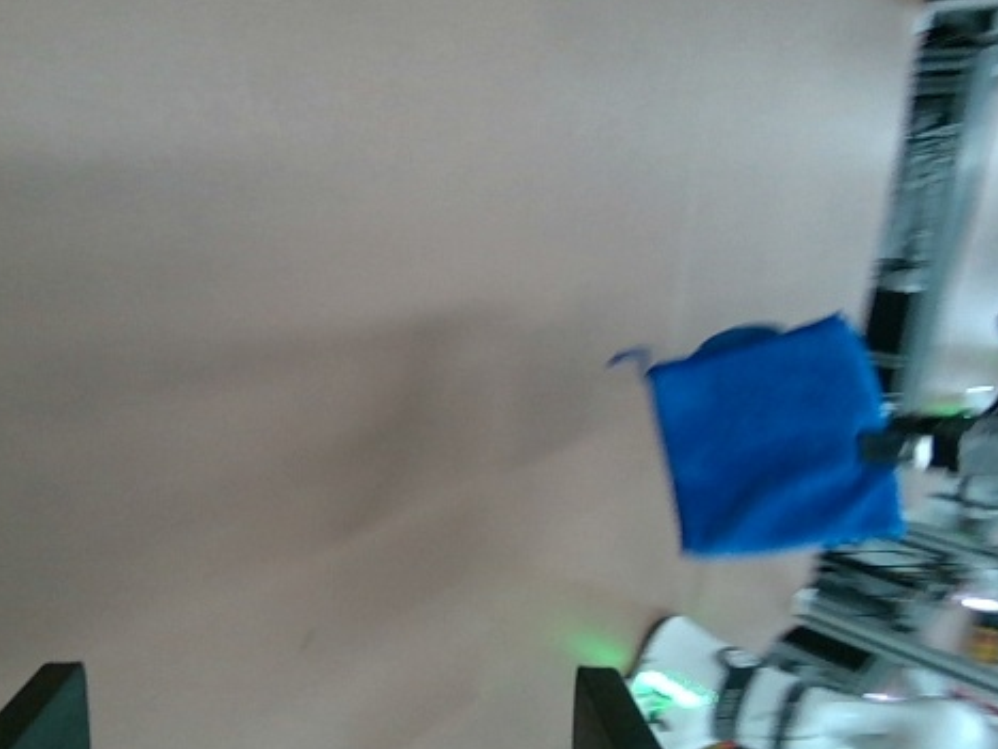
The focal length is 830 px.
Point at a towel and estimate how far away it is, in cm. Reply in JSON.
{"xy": [766, 410], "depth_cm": 51.3}
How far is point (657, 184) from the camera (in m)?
0.923
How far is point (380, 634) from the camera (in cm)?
75.6
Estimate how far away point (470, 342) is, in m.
0.752
